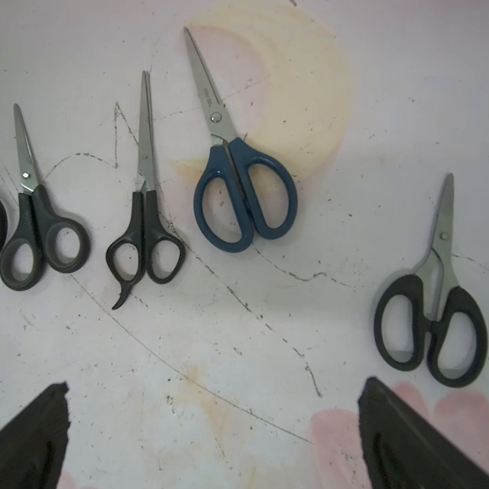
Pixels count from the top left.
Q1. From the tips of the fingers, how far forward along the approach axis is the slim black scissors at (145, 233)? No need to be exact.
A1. 12 cm

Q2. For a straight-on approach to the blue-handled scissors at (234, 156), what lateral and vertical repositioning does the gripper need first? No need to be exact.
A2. right: 1 cm, up: 3 cm

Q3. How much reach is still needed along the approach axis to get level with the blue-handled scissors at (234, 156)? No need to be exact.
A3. 14 cm

